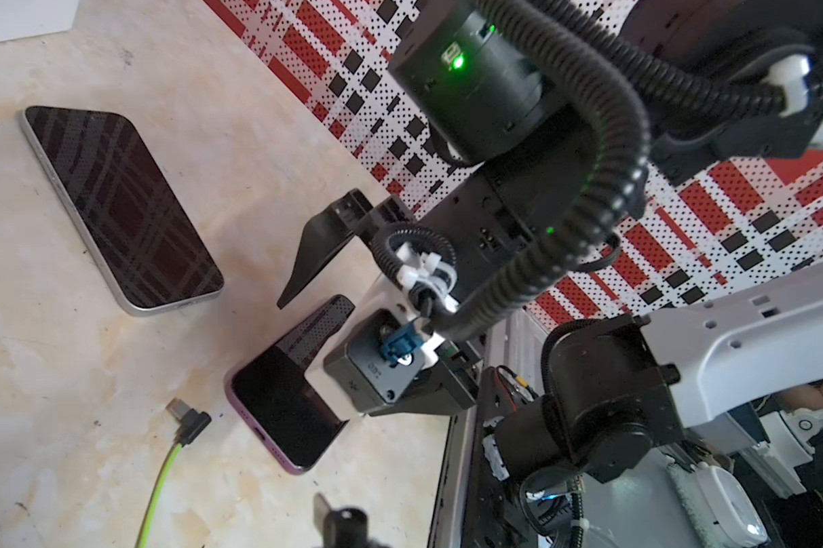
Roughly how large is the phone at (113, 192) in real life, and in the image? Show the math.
True size ≈ 15.0 cm
Edges: (64, 109), (181, 306)
Size in pixels = sqrt((181 - 64)^2 + (306 - 109)^2) = 229 px
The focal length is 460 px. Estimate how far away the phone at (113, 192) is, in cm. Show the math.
Depth = focal length * true size / size in pixels = 460 * 15.0 / 229 = 30.1 cm
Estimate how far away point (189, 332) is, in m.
0.281
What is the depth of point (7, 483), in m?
0.186
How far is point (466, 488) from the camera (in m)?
0.359
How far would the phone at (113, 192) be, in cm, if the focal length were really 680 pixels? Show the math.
Depth = focal length * true size / size in pixels = 680 * 15.0 / 229 = 44.5 cm
